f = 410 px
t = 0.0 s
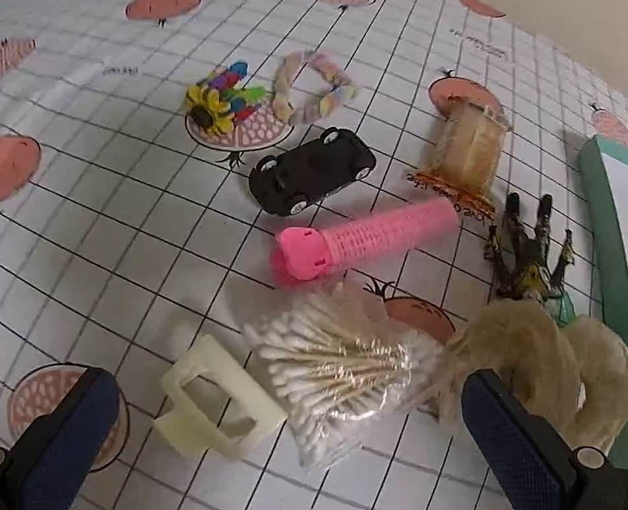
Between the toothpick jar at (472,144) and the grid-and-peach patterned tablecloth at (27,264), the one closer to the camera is the grid-and-peach patterned tablecloth.
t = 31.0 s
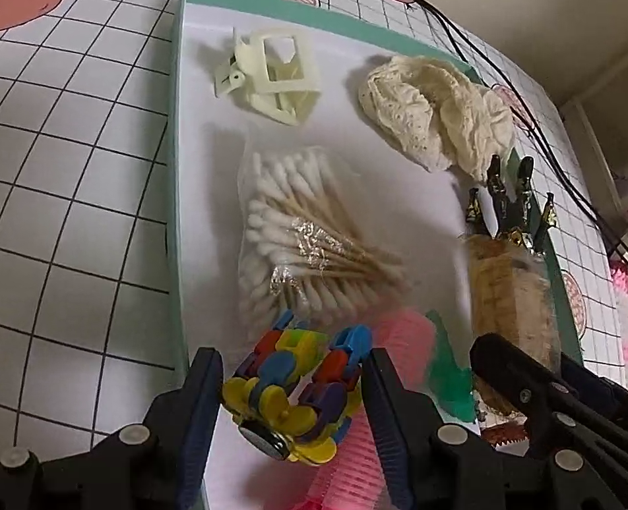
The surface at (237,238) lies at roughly 17.1cm from the camera.
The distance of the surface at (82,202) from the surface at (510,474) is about 17.2cm.
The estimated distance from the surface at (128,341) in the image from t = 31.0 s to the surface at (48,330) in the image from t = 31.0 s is 3.2cm.
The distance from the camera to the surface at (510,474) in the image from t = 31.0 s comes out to 6.8cm.
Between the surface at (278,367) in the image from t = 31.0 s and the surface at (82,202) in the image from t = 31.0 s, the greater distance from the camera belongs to the surface at (82,202) in the image from t = 31.0 s.
